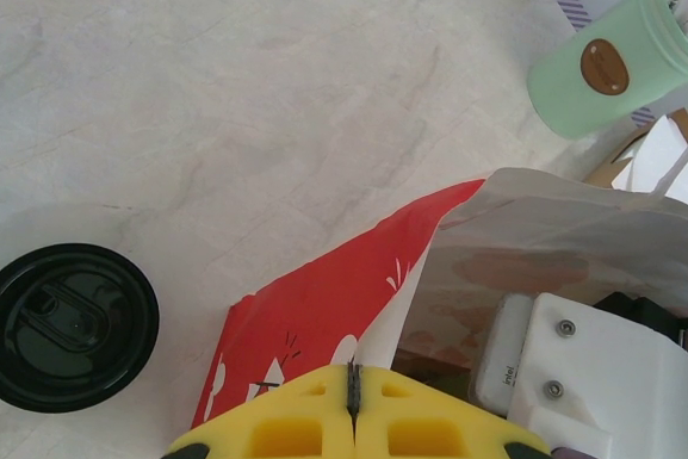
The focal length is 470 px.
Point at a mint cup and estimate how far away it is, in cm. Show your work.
Position in the image: (633, 56)
Edges: (546, 123), (679, 28)
Span in the image = √((679 - 546)² + (123 - 28)²) = 163 px
Physical span ≈ 15.2 cm
Depth = focal length · physical span / span in the image = 470 · 15.2 / 163 = 43.8 cm
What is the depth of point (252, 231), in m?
0.35
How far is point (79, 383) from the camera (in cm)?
26.1
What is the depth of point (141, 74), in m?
0.34
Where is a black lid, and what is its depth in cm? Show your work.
Position in the image: (68, 315)
Edges: (67, 244), (67, 410)
Span in the image = 410 - 244 = 166 px
Physical span ≈ 8.9 cm
Depth = focal length · physical span / span in the image = 470 · 8.9 / 166 = 25.2 cm
